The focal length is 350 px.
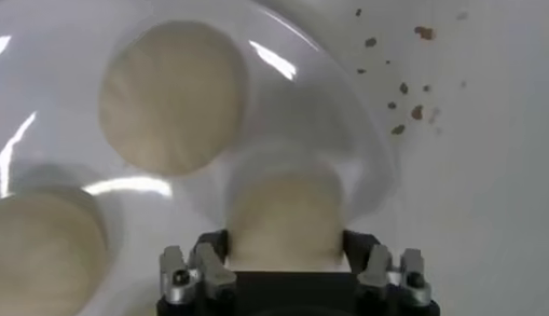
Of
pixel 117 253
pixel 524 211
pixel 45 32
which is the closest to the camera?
pixel 45 32

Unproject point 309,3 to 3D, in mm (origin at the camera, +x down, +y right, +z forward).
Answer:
(-102, 23, 232)

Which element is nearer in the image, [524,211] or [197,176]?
[197,176]

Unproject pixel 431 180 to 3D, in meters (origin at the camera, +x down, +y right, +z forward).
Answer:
(0.017, 0.115, 0.260)

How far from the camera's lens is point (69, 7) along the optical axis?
19.6cm

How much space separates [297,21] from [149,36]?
94 mm

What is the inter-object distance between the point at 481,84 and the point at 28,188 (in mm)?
318

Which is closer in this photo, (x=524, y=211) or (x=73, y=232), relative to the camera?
(x=73, y=232)

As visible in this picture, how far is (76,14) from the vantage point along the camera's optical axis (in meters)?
0.20

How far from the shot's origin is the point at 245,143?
23.4 centimetres

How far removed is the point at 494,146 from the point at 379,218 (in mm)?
106

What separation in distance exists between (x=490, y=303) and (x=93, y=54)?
336 millimetres

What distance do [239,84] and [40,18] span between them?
4.65 inches

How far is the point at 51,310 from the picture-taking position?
21.0 cm

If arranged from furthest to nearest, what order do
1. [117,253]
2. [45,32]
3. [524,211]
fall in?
[524,211], [117,253], [45,32]

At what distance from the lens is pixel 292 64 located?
22.5cm

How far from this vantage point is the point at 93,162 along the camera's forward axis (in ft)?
0.72

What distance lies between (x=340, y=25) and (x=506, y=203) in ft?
0.61

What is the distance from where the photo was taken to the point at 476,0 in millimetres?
254

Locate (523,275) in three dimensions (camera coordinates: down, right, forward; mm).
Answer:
(93, 197, 281)

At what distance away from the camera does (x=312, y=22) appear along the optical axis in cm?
23.3

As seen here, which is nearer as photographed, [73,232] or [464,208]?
[73,232]

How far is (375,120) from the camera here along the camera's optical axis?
0.795 feet
